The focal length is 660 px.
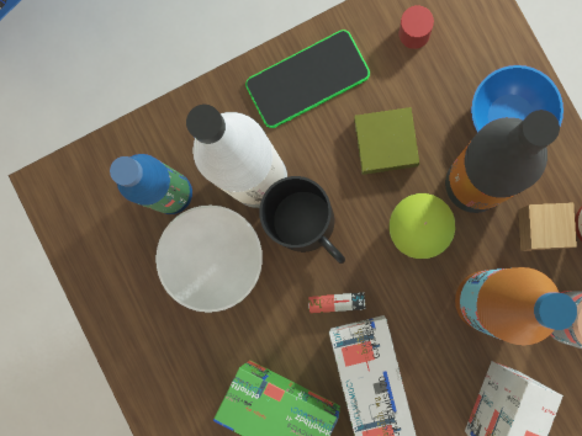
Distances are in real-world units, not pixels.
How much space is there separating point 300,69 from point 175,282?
1.032 feet

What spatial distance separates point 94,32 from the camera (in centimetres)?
180.7

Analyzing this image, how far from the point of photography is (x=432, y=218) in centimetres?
75.8

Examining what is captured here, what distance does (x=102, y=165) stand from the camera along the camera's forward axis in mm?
879

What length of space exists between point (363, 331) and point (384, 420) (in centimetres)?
10.4

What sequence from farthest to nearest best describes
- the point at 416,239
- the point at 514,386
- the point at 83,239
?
the point at 83,239 → the point at 416,239 → the point at 514,386

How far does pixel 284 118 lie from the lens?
852 millimetres

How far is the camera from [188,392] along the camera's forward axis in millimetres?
839

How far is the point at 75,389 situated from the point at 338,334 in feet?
3.859

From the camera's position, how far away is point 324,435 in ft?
2.436

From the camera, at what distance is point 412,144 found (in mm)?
816

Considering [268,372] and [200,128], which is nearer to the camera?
[200,128]

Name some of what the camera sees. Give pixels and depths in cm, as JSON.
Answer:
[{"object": "phone", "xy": [307, 79], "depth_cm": 85.4}, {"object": "bowl", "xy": [209, 259], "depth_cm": 84.9}]

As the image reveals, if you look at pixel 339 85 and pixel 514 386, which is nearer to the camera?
pixel 514 386

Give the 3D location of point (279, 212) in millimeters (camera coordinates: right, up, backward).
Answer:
(-15, 7, -846)

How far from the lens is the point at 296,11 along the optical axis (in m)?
1.758

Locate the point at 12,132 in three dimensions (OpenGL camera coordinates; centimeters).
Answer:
(-73.3, 22.5, -180.2)

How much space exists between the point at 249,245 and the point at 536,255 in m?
0.362
